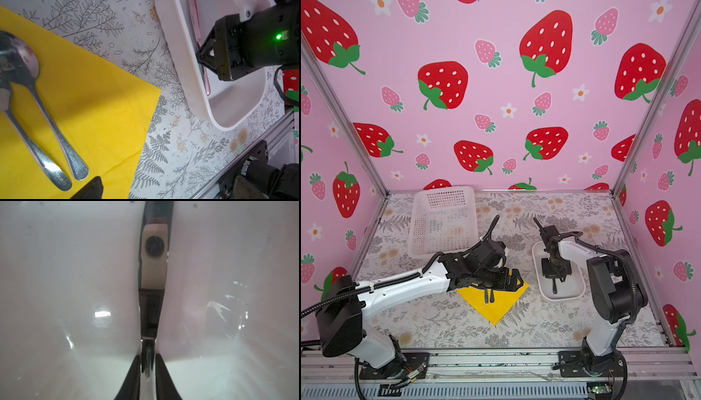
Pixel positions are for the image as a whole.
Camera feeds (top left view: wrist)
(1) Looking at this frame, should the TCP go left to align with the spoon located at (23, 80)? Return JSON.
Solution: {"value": true}
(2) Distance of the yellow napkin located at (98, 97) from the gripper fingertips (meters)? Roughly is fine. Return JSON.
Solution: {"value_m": 0.14}
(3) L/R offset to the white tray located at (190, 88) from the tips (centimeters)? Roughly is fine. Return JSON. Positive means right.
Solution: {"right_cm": 3}
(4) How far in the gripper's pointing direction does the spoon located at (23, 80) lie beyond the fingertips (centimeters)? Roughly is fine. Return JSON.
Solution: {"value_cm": 7}
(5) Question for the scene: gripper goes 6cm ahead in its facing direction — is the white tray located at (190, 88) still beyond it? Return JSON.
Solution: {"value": true}
